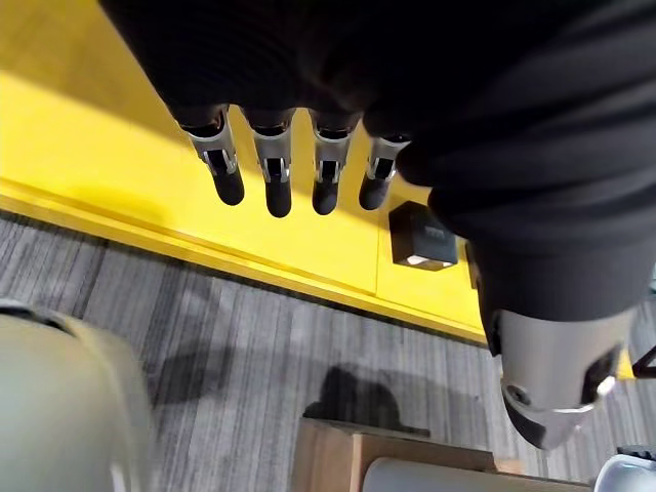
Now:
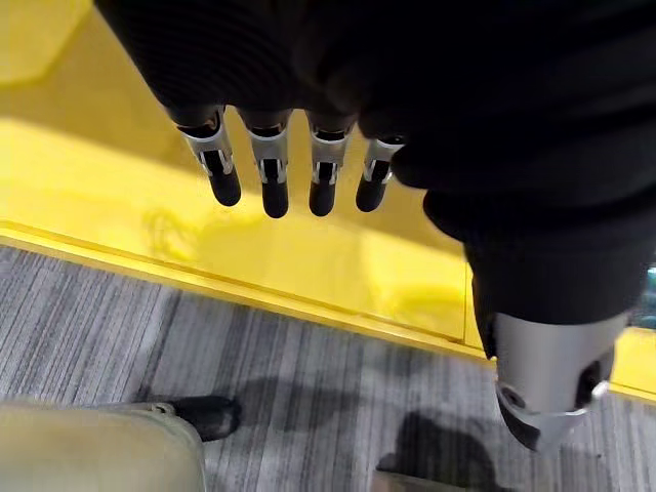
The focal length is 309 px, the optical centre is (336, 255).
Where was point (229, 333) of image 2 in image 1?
[159, 297]
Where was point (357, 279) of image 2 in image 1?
[294, 239]
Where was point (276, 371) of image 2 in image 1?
[209, 333]
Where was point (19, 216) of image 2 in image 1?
out of view
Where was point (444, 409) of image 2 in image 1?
[360, 363]
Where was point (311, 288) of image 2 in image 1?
[253, 244]
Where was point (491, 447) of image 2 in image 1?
[396, 393]
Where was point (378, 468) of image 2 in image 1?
[305, 416]
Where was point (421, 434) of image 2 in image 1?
[341, 385]
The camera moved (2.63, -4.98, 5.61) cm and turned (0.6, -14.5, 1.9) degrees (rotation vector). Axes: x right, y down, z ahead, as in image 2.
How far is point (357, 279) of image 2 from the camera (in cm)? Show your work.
In image 1: (294, 239)
Lens distortion: small
Without the rotation = (294, 239) rotated by (-0.6, 14.5, -1.9) degrees = (372, 242)
Shift in y = 242 - 279 = -37 px
Pixels from centre = 242 - 255 = -13 px
Depth = (focal length * move down - pixels from centre * move ahead) / shift = (309 * (-4.98) - (-13) * 5.61) / (-37) = (-1538.82 - (-72.93)) / (-37) = -1465.89 / (-37) = 39.6 cm
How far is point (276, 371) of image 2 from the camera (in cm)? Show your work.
In image 1: (209, 333)
Lens distortion: small
Without the rotation = (209, 333) rotated by (-0.6, 14.5, -1.9) degrees = (296, 334)
Shift in y = 334 - 371 = -37 px
Pixels from centre = 334 - 255 = 79 px
Depth = (focal length * move down - pixels from centre * move ahead) / shift = (309 * (-4.98) - 79 * 5.61) / (-37) = (-1538.82 - 443.19) / (-37) = -1982.01 / (-37) = 53.6 cm
